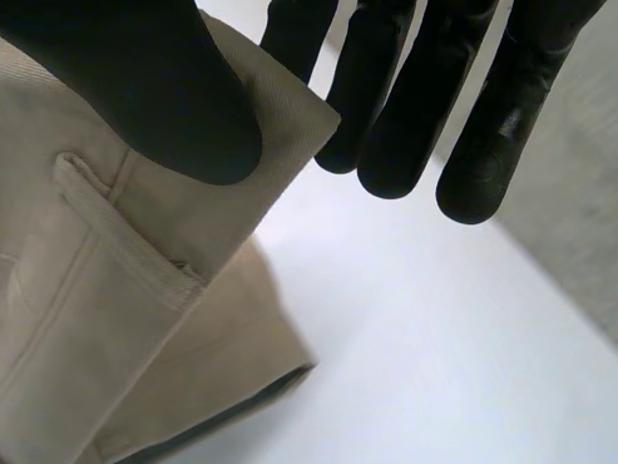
The point at (x=573, y=408) — depth?
[A] 24.8 centimetres [B] 110.8 centimetres [C] 52.5 centimetres [D] 11.8 centimetres
C
Between the point at (x=334, y=202) and the point at (x=232, y=21), how far is it?
[A] 74.4 centimetres [B] 161.0 centimetres [C] 34.4 centimetres [D] 15.9 centimetres
C
How far away does the point at (x=611, y=327) sit from the point where this was shot?
[A] 44.1 centimetres [B] 67.9 centimetres [C] 28.6 centimetres
B
the point at (x=275, y=274) further than 30 centimetres from cam
[A] Yes [B] No
A
Which object, the point at (x=232, y=21) or the point at (x=321, y=184), has more distance to the camera?
[A] the point at (x=321, y=184) [B] the point at (x=232, y=21)
B
Determine the distance from the point at (x=573, y=408) to the point at (x=275, y=274).
[A] 24.9 centimetres [B] 36.5 centimetres [C] 53.7 centimetres [D] 16.9 centimetres
B
Looking at this photo, what's the depth of the point at (x=334, y=202)?
[A] 27.0 centimetres [B] 50.2 centimetres [C] 173.9 centimetres [D] 93.4 centimetres
B
From the camera, how far is the point at (x=429, y=302)?
[A] 49.4 centimetres [B] 27.0 centimetres [C] 90.6 centimetres
A
